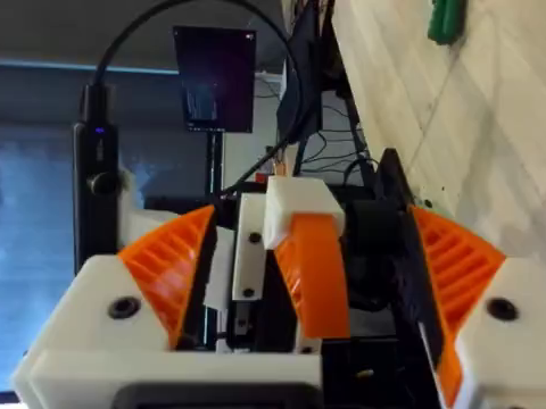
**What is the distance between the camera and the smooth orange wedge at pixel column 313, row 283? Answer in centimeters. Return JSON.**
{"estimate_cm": 17.9}

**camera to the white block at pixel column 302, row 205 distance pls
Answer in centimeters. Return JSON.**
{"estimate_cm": 20.3}

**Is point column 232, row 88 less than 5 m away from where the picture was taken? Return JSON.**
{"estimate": true}

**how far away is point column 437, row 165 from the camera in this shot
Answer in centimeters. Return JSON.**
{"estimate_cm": 39.8}

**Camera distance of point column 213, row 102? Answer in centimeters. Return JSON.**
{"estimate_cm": 216.4}

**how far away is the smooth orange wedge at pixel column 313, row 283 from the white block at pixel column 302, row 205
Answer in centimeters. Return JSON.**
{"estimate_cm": 4.2}

